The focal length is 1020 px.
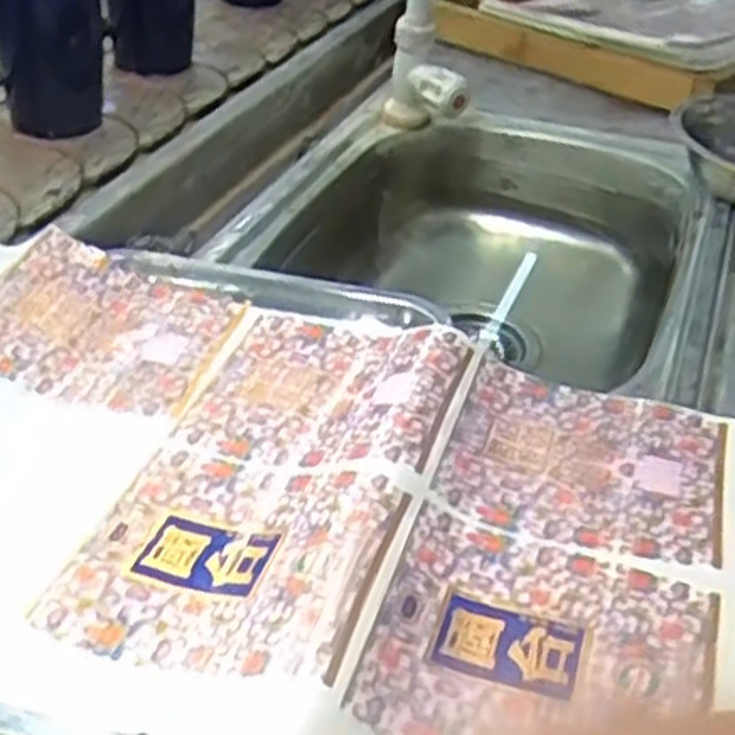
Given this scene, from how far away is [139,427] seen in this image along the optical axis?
559 millimetres

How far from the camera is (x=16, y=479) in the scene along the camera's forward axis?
0.52m

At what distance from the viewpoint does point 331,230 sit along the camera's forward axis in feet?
2.70

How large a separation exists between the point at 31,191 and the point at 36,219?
0.186 feet

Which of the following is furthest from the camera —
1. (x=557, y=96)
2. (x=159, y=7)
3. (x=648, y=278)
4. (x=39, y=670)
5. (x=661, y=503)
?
(x=557, y=96)

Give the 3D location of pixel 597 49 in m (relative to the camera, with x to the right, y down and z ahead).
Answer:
(0.237, -0.327, 1.035)

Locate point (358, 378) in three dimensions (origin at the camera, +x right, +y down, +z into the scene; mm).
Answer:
(-5, 6, 592)

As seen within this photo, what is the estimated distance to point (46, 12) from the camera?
80.1 cm

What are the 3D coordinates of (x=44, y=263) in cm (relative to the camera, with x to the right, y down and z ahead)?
(-20.7, -6.7, 65.1)

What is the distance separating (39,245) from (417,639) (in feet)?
1.23

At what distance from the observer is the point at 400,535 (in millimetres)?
480

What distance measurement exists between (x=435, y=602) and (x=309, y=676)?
0.261 feet

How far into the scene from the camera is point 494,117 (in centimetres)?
99.7

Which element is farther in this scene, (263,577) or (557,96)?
(557,96)

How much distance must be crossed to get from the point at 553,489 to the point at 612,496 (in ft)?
0.10

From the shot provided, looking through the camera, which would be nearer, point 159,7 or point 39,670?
point 39,670

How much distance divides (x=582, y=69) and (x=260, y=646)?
836mm

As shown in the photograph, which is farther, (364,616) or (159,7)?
(159,7)

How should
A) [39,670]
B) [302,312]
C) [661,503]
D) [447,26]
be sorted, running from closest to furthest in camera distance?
[39,670] → [661,503] → [302,312] → [447,26]

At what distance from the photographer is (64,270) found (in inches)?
25.75

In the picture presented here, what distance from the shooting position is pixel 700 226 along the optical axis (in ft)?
2.65

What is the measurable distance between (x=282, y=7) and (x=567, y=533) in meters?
0.88

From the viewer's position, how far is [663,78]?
1000 millimetres
